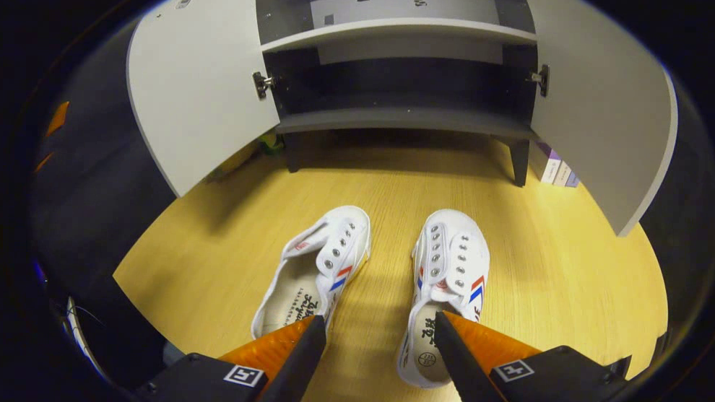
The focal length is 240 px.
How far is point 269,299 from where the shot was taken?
18.4 cm

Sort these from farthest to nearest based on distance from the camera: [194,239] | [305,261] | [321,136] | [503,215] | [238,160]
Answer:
1. [321,136]
2. [238,160]
3. [194,239]
4. [503,215]
5. [305,261]

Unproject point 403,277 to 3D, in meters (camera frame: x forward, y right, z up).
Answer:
(0.257, 0.054, -0.103)

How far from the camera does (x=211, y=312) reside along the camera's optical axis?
23.6 centimetres

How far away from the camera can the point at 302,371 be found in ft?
0.28

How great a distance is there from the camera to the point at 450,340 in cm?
9.9

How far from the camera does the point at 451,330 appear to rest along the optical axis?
10.5cm

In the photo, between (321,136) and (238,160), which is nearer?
(238,160)

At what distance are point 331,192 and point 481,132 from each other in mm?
276

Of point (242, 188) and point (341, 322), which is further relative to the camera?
point (242, 188)

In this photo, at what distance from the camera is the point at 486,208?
0.33 meters

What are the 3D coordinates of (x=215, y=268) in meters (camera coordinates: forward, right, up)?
(0.300, -0.226, -0.113)

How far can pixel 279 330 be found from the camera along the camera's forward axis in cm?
11.3

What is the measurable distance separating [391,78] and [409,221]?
44.8cm

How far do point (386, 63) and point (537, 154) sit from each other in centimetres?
44.3

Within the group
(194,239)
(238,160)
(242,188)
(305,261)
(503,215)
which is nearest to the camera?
(305,261)

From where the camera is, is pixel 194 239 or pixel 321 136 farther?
pixel 321 136

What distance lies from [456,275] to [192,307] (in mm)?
355

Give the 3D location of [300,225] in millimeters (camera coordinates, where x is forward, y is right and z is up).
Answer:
(350, -89, -42)

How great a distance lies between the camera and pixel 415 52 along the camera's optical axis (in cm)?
46.5

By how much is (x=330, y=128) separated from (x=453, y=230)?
263mm

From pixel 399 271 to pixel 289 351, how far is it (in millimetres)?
196

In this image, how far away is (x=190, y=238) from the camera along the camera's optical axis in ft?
1.19
